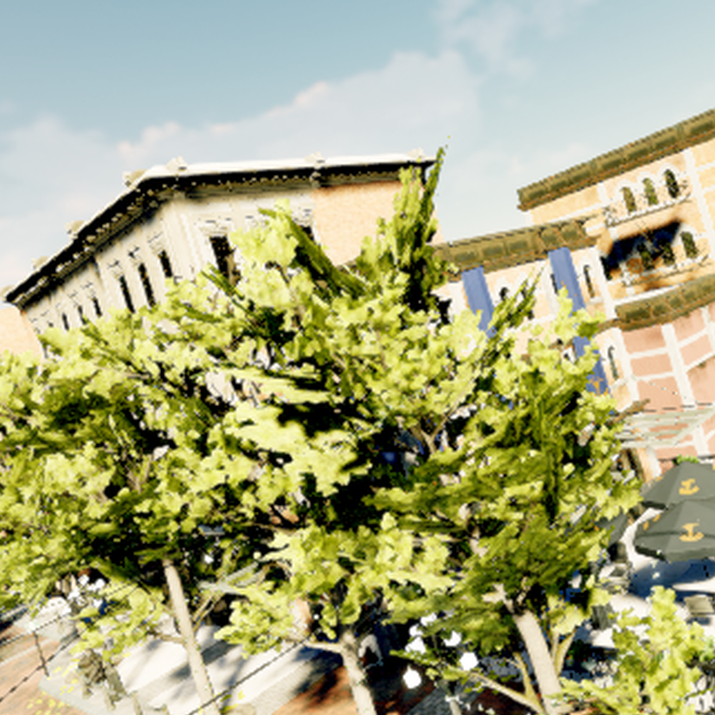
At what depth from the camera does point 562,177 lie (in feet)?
98.6

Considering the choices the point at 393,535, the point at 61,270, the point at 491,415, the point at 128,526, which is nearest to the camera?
the point at 393,535

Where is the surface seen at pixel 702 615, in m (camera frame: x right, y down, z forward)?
(7.35, 5.45, 14.53)

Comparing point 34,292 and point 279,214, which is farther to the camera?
point 34,292

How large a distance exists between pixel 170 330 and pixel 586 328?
633 inches

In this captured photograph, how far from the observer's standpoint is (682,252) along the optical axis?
2677 centimetres

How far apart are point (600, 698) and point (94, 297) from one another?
24.2 meters

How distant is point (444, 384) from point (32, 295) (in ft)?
92.4

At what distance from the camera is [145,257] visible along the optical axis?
75.6 feet

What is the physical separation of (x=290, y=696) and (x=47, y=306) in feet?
64.5

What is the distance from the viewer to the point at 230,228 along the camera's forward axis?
74.2 ft

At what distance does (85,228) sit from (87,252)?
2.54 m

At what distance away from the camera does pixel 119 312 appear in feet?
58.0

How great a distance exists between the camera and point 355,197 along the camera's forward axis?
2583 cm

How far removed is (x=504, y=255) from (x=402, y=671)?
11.2 m

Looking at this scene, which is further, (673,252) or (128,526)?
(673,252)

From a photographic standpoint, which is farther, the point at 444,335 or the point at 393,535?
the point at 393,535

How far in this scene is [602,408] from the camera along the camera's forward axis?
384 inches

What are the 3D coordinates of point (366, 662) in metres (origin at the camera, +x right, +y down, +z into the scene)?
(0.36, 7.64, 18.59)

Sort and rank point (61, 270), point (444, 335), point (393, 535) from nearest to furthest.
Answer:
point (444, 335) < point (393, 535) < point (61, 270)

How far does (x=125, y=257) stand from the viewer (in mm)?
24241

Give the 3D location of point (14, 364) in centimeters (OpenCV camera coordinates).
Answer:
(-1083, 10, 2489)

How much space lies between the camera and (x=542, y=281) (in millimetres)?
20687
